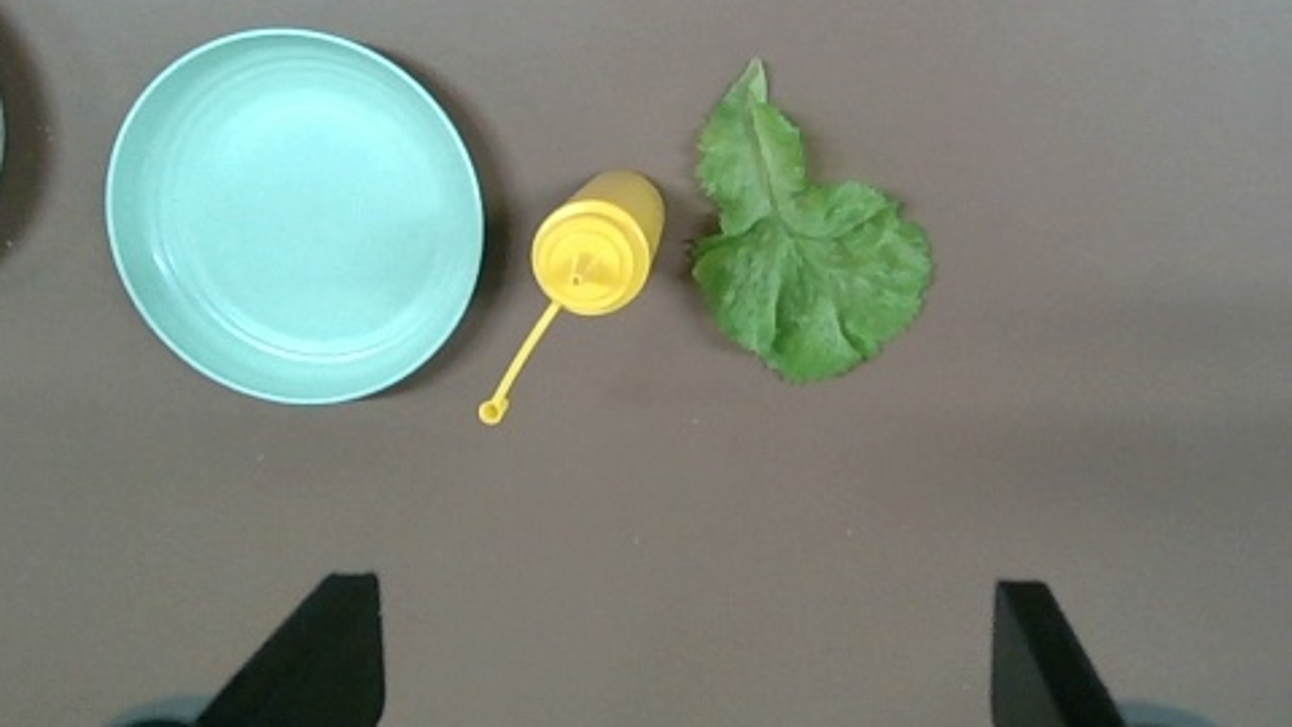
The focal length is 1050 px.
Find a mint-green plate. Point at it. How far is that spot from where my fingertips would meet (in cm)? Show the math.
Where the fingertips would meet: at (697, 604), depth ≈ 16.4 cm
Mint-green plate: at (294, 208), depth ≈ 55.9 cm
Forward = object depth - fingertip depth = 55.9 - 16.4 = 39.5 cm
Right of the fingertips ≈ -24.3 cm
Down from the fingertips ≈ -6.9 cm
Total distance = √(forward² + right² + down²) = √(39.5² + (-24.3)² + (-6.9)²) = 46.9 cm
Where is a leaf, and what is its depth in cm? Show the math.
Location: (816, 273)
Edge pixels: (700, 155), (883, 341)
Size in the image = √((883 - 700)² + (341 - 155)²) = 261 px
True size ≈ 14.0 cm
Distance = focal length · true size / size in the image = 1050 · 14.0 / 261 = 56.3 cm
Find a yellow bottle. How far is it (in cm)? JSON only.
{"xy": [593, 249], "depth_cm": 41.0}
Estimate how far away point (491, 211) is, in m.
0.563
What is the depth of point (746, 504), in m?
0.587
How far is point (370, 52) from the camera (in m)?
0.524
